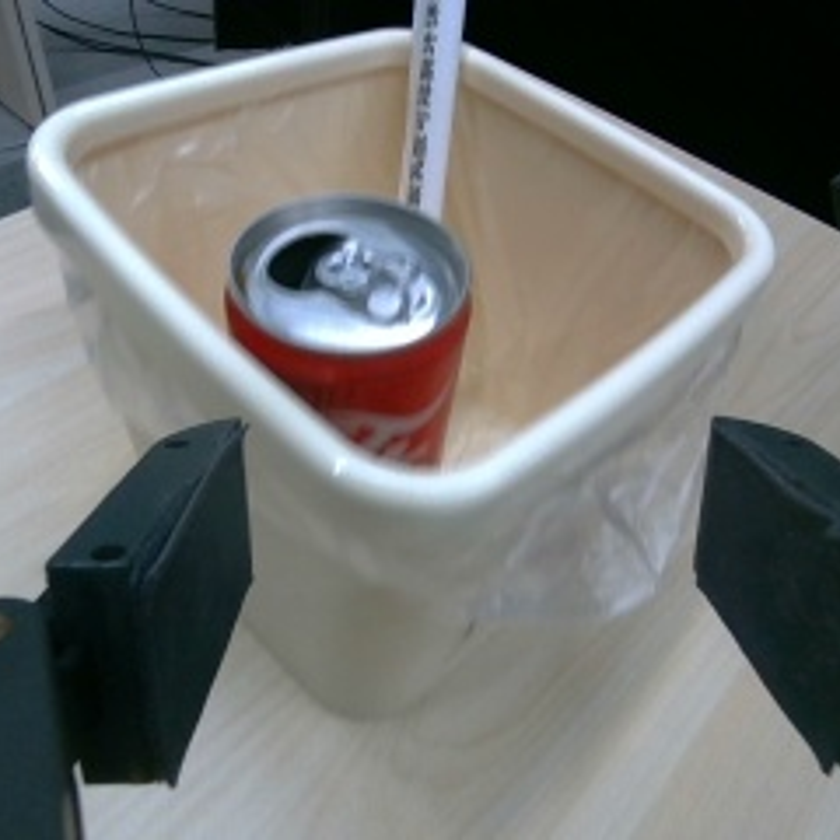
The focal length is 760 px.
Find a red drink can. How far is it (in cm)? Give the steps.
Location: (351, 271)
Edges: (224, 296), (460, 344)
Size in pixels = sqrt((460 - 224)^2 + (344 - 296)^2) = 241 px
True size ≈ 5.2 cm
Depth = focal length * true size / size in pixels = 760 * 5.2 / 241 = 16.4 cm
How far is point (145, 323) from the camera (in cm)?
16.5
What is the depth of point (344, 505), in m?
0.14
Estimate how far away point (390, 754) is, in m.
0.25
